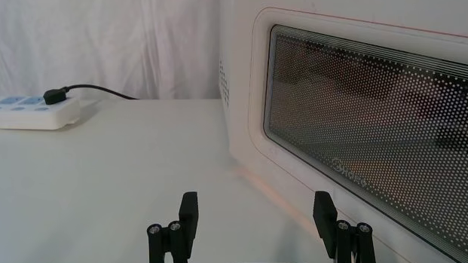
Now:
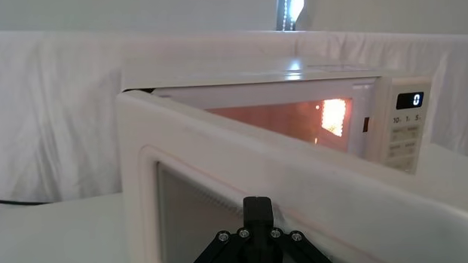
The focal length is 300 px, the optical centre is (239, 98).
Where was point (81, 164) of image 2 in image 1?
[177, 72]
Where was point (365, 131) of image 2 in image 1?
out of view
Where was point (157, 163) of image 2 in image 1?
[273, 26]
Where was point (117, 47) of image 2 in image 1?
out of view
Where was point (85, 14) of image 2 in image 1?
out of view
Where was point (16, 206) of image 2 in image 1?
[126, 100]
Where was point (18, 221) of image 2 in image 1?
[130, 108]
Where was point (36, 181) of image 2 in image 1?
[141, 82]
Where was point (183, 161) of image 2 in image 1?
[306, 9]
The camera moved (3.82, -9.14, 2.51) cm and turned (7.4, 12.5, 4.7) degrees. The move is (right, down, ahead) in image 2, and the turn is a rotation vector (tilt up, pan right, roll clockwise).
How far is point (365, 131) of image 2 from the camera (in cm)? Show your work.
In image 1: out of view, so can't triangulate
Depth ~ 41.4 cm
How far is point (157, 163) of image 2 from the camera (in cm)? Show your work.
In image 1: (273, 26)
Lens distortion: small
With the camera's turn undone = (273, 26) rotated by (-7.4, -12.5, -4.7) degrees = (203, 66)
Shift in y = 66 - 163 = -97 px
Pixels from centre = 66 - 98 = -32 px
Depth = (focal length * move down - pixels from centre * move ahead) / shift = (300 * (-9.14) - (-32) * 2.51) / (-97) = (-2742 - (-80.32)) / (-97) = -2661.68 / (-97) = 27.4 cm
